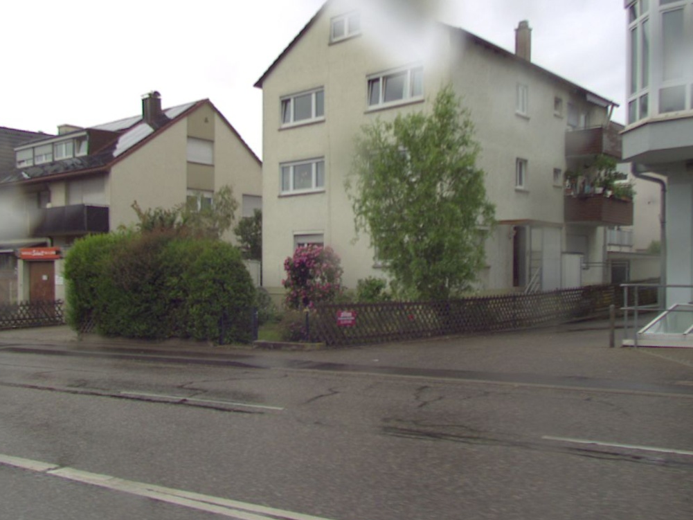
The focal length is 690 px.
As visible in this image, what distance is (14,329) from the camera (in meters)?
23.3

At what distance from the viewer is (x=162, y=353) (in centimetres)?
1646

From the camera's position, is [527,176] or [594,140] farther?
[594,140]

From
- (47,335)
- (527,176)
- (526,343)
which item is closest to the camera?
(526,343)

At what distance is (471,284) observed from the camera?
1879 centimetres

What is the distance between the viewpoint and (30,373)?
12109 mm

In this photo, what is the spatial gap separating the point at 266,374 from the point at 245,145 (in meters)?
28.5

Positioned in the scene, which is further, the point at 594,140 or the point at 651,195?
the point at 651,195

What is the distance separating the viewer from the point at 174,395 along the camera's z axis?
1607 centimetres

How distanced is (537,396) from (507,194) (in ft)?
58.3

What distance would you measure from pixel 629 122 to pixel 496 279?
1136cm

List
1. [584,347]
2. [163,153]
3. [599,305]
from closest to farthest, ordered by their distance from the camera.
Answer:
[584,347] < [599,305] < [163,153]

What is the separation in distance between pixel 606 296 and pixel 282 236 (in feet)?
40.4

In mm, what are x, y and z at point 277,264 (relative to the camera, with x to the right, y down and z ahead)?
(-2848, 155, 28243)

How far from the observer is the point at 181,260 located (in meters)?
16.1

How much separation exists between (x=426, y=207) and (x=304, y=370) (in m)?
6.98

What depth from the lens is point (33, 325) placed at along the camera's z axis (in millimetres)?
24491

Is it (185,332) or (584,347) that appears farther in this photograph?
(185,332)

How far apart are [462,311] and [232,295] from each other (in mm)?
6542

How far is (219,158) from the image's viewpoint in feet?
121

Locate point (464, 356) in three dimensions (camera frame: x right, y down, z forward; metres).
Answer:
(2.11, 1.71, 12.67)

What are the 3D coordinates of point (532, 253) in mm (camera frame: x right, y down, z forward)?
(7153, -255, 27447)

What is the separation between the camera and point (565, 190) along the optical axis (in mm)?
30007
